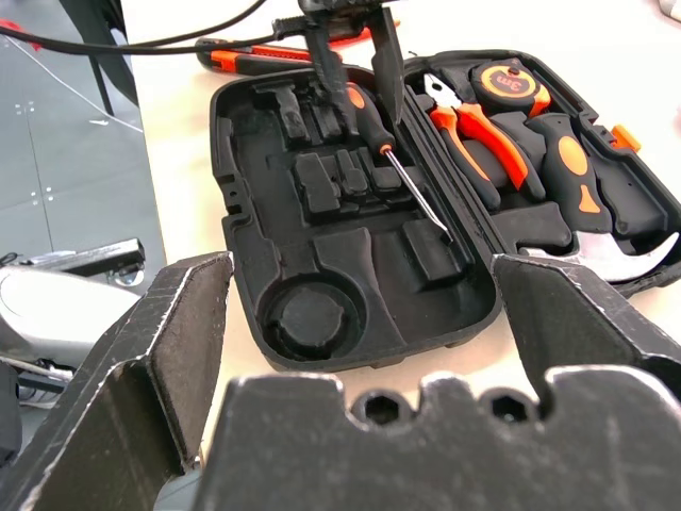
Point (297, 386) lies at roughly 5 centimetres from the camera.
From where the picture was taken, the screwdriver seen at (398, 169) is about 29 centimetres away.
From the camera, point (659, 65) is more distant than point (567, 364) by 34 centimetres.
Point (584, 339) appears at a camera distance of 7 centimetres.
The segment joining the screwdriver seen at (398, 169) and point (659, 65) has a length of 33 centimetres.
From where the picture was taken, point (442, 151) is about 29 centimetres away.
The camera sees point (398, 346) at a depth of 21 centimetres.
Measured from the camera, point (444, 265) is 25 centimetres away.
